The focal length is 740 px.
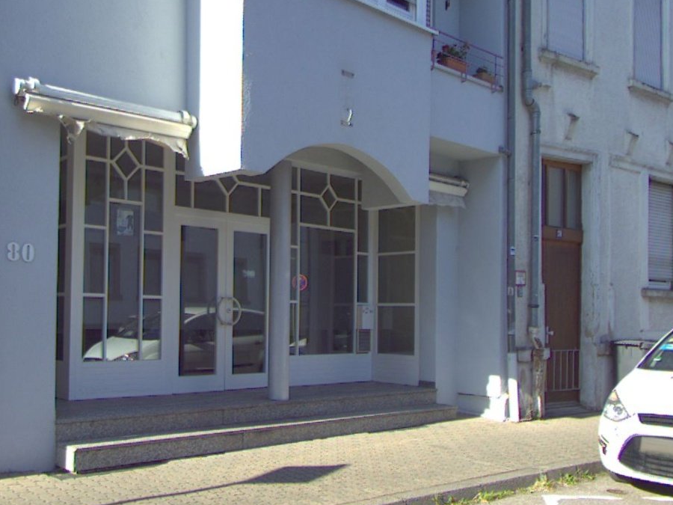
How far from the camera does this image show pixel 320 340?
1169 cm

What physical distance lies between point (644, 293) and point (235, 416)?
27.7 feet

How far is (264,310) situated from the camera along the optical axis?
372 inches

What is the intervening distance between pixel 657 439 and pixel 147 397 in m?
4.83

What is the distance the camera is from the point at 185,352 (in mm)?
13277

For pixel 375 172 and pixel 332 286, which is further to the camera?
pixel 332 286

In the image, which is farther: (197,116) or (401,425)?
(401,425)

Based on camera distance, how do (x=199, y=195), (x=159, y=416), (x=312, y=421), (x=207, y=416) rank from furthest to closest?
(x=199, y=195) > (x=312, y=421) > (x=207, y=416) > (x=159, y=416)

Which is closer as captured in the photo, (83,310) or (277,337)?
(83,310)

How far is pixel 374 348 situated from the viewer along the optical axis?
1126cm

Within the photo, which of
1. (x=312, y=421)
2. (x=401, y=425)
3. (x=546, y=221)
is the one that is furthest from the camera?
(x=546, y=221)

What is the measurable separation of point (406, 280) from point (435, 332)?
120 cm

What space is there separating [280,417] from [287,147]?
2791 millimetres

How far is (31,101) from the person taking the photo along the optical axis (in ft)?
19.1

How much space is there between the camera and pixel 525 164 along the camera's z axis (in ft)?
36.3

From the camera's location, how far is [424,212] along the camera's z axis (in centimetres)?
1057

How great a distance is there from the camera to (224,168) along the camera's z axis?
6.83m

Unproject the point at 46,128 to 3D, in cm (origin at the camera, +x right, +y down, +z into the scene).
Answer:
(-248, -104, 607)

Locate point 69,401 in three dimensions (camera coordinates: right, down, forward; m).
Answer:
(-2.75, 1.48, 7.23)

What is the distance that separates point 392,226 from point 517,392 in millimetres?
2924

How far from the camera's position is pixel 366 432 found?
325 inches

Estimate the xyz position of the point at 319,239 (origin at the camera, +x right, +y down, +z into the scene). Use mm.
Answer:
(-291, -191, 11816)

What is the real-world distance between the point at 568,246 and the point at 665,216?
3.17 metres
